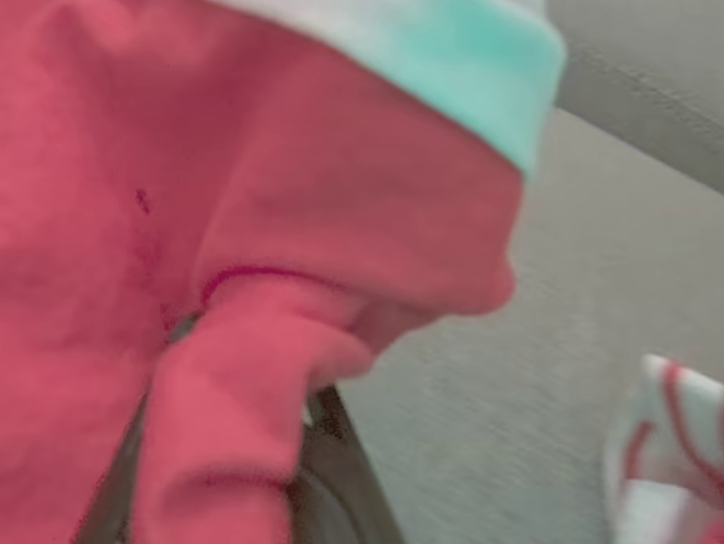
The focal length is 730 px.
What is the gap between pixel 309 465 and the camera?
0.244 ft

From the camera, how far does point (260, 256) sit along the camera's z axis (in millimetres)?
81

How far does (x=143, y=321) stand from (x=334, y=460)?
1.41 inches

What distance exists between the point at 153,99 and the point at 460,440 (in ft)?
0.37

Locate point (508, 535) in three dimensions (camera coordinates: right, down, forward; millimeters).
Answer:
(31, 58, 165)

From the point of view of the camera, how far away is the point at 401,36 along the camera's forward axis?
79 mm

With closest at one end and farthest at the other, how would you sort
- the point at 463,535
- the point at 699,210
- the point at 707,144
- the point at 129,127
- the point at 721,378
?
the point at 129,127
the point at 463,535
the point at 721,378
the point at 699,210
the point at 707,144

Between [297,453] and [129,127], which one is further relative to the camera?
[129,127]

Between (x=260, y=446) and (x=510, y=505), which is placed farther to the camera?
(x=510, y=505)

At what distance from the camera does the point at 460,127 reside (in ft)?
0.27

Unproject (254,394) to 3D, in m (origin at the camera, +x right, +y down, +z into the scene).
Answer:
(-0.011, 0.012, 0.072)

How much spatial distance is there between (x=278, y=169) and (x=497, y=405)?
0.402ft

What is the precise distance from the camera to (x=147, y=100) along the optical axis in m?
0.09

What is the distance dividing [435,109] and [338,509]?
4.3 centimetres

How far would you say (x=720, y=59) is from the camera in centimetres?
46.0

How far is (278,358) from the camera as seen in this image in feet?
0.24

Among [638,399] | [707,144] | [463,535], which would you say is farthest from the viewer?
[707,144]

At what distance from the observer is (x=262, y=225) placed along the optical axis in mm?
81

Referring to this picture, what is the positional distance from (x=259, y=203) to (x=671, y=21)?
0.45 meters

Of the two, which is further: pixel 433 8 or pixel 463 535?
pixel 463 535

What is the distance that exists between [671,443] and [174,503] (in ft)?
0.47

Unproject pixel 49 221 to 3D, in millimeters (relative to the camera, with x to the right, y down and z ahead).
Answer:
(-42, -7, 92)

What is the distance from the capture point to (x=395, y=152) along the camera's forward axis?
0.08 metres
